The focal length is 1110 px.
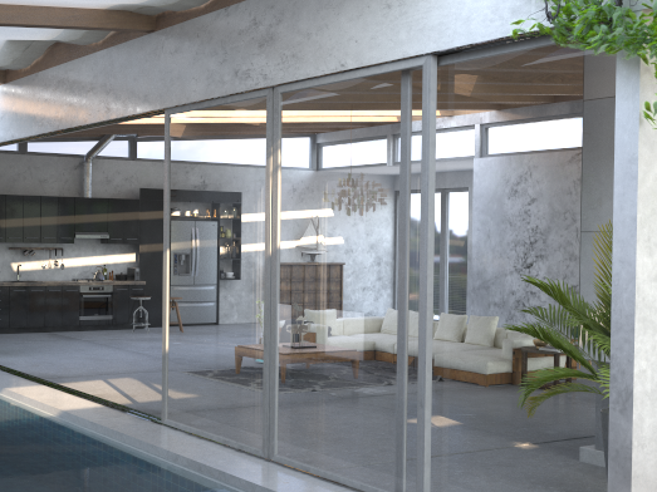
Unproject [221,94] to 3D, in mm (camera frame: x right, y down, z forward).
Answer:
(-836, -1186, 8779)

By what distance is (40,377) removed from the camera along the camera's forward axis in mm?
12825

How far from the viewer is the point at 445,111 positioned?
6.63 meters

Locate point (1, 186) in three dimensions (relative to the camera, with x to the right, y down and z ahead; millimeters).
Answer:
(-5498, -1002, 18894)

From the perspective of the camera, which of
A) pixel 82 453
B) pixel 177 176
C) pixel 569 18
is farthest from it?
pixel 177 176

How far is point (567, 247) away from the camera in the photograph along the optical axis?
5786 mm

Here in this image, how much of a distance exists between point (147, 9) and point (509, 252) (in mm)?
4758

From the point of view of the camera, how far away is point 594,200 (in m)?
5.63

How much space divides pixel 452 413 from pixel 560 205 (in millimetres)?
1481

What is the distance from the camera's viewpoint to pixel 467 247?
6.45 meters

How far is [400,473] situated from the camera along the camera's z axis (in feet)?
22.4

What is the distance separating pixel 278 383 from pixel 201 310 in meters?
1.31

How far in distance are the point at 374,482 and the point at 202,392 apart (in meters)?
2.41

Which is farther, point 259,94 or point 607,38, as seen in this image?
point 259,94

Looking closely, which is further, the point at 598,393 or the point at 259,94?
the point at 259,94

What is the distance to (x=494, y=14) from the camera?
20.1ft

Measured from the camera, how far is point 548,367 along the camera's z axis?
5.89 m

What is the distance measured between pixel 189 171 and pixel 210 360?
1.59m

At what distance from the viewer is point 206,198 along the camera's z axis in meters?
9.02

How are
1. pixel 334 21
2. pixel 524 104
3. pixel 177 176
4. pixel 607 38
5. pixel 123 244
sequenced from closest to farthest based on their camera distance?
pixel 607 38, pixel 524 104, pixel 334 21, pixel 177 176, pixel 123 244

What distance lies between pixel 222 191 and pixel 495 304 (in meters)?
3.19

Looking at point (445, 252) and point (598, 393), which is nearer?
point (598, 393)

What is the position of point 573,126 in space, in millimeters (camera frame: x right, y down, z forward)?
(1269, -621, 5759)
